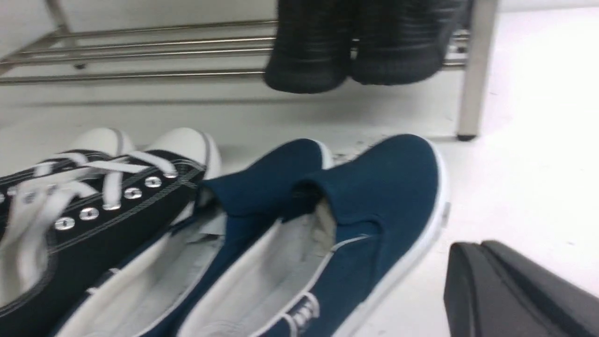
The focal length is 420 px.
**Question:** What's the camera depth reading for pixel (502,309)?
**Answer:** 9.0 cm

**Question:** Give me the depth of pixel (296,134).
**Answer:** 46.6 cm

**Question:** Determine whether pixel (240,308) is positioned farther from the camera than pixel (2,216).
**Answer:** No

